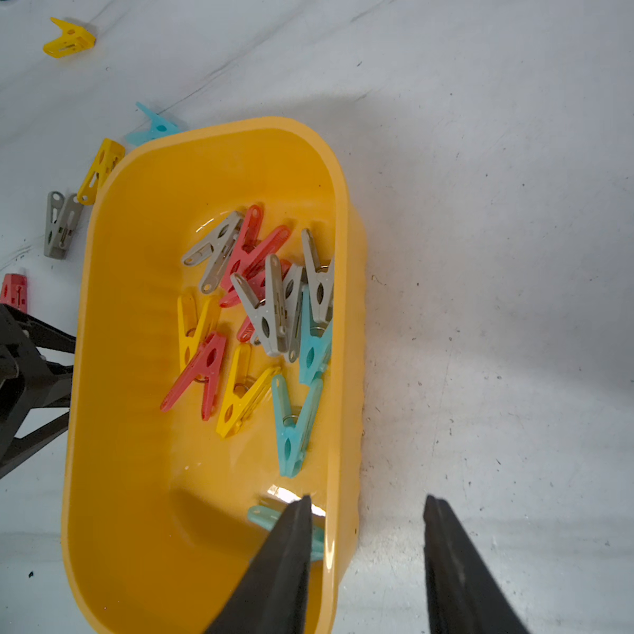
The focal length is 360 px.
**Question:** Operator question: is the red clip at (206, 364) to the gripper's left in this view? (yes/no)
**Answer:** Yes

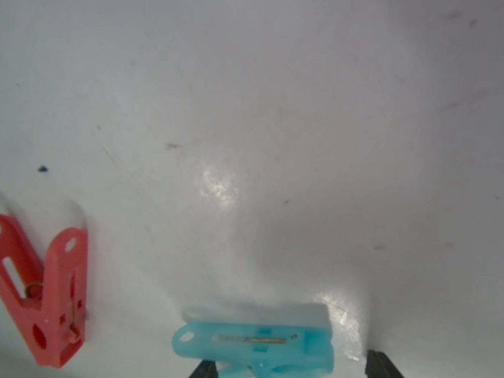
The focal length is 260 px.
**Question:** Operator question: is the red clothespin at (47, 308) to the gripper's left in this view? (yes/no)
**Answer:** Yes

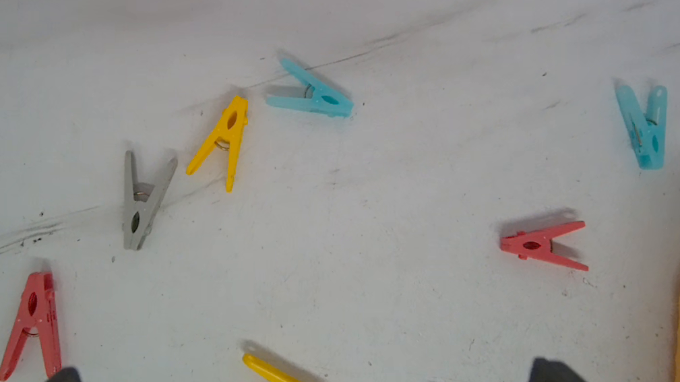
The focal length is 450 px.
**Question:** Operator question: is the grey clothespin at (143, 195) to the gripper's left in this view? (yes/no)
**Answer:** Yes

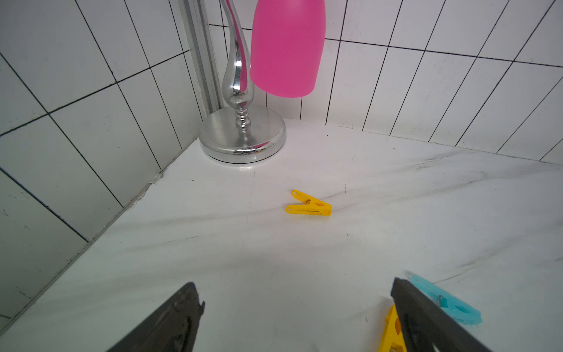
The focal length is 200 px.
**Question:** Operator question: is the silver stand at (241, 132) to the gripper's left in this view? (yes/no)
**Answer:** Yes

